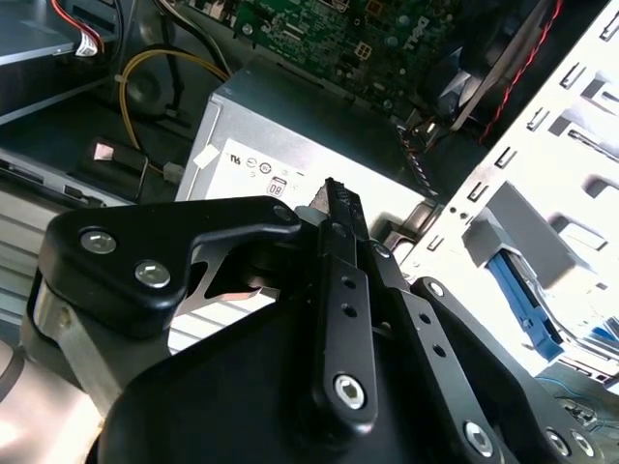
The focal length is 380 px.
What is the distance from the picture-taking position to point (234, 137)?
205 millimetres

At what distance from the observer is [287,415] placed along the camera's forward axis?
0.206 feet

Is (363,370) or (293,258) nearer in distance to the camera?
(363,370)

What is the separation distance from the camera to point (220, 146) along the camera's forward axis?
208 millimetres

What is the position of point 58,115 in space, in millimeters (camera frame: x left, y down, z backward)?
(184, -84, -279)

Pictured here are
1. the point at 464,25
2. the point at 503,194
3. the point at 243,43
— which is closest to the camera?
the point at 464,25

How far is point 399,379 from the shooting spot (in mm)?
79

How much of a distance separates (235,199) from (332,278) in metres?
0.04

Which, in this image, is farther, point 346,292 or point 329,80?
point 329,80

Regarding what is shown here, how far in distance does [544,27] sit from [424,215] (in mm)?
105

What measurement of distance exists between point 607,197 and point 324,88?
0.29 meters

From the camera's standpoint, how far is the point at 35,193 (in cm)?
21.7

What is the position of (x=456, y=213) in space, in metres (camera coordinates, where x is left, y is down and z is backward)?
(-0.082, -0.009, -0.210)

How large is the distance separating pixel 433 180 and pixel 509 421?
185mm

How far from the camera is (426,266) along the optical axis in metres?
0.23

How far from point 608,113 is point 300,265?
362 millimetres

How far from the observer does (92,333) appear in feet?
0.22

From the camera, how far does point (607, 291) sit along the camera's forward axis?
0.45 meters

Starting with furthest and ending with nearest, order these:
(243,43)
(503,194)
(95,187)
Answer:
(503,194) > (243,43) > (95,187)

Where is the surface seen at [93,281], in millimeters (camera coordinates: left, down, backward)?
(38, 9, -67)

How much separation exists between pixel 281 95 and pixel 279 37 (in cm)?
8.4

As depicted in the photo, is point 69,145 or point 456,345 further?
point 69,145

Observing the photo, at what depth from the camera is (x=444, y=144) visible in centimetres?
25.8
